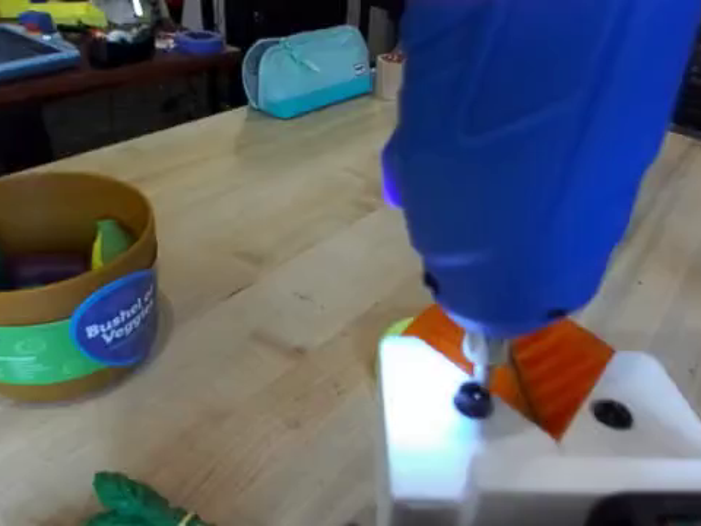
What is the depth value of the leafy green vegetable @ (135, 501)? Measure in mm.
264

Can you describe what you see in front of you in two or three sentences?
I'm looking at a light wooden table with a brown basket on the left that holds some toy-like items, and something leafy and green near the bottom edge. A large blue object is close to my camera, above a white part with dark screws and an orange piece. Farther back there is a teal zippered pouch, with a darker table of assorted items behind it.

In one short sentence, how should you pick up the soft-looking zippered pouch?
Grip it gently around its middle and lift it straight up.

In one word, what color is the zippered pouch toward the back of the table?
Teal

